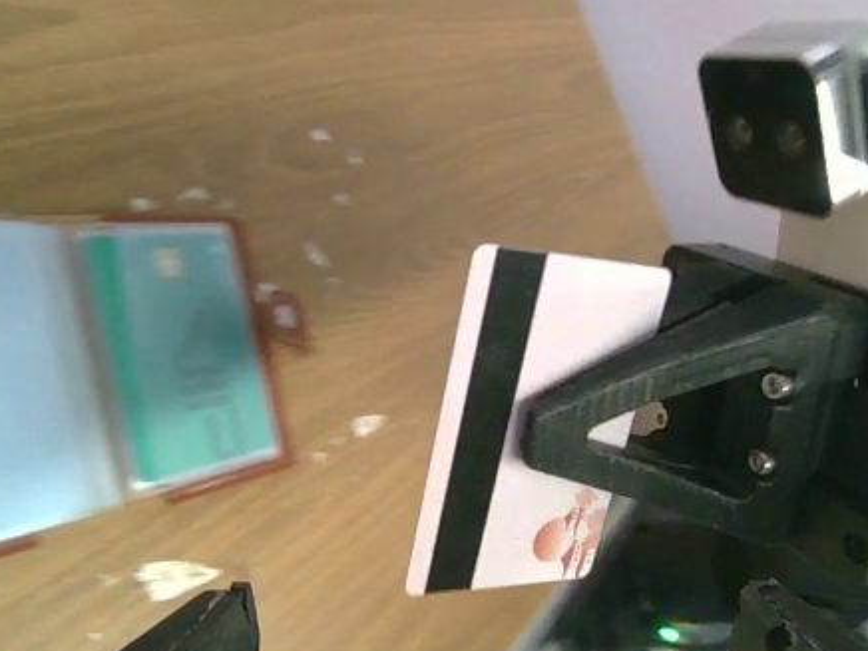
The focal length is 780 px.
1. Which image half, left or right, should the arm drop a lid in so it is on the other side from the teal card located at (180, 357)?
right
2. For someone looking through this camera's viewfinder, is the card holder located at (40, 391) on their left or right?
left
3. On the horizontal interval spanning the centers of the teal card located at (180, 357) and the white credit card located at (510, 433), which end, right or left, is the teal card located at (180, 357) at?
left
